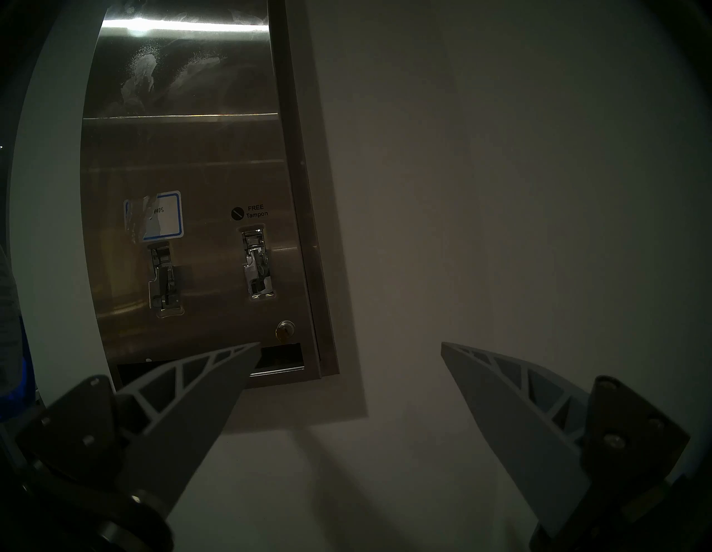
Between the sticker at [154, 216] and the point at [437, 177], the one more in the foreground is the sticker at [154, 216].
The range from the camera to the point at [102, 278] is 32 cm.
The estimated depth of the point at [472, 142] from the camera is 39 cm.
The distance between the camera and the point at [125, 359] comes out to 33 cm.
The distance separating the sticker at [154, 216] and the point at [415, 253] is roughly 36 cm.
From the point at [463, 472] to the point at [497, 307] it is 30 cm.
